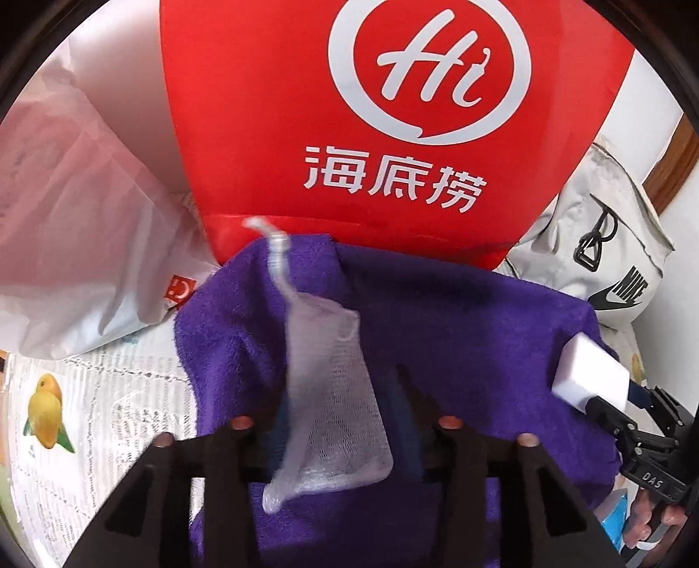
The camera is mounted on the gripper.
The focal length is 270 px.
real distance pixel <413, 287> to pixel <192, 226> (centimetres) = 16.7
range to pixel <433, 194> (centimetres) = 13.1
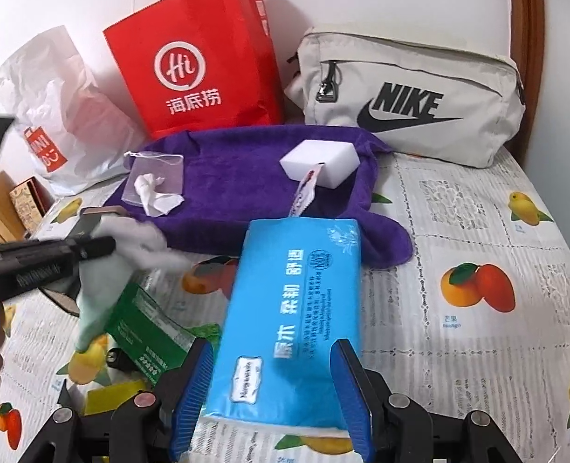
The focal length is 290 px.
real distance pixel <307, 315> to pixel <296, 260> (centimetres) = 4.2
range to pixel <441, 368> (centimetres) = 17.5
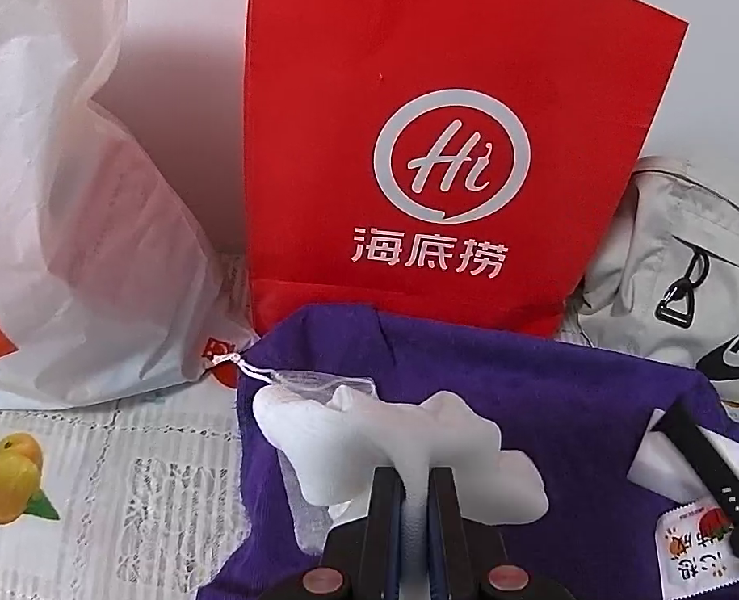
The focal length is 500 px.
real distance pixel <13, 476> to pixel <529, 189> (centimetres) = 36.1
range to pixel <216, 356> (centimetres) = 32.4
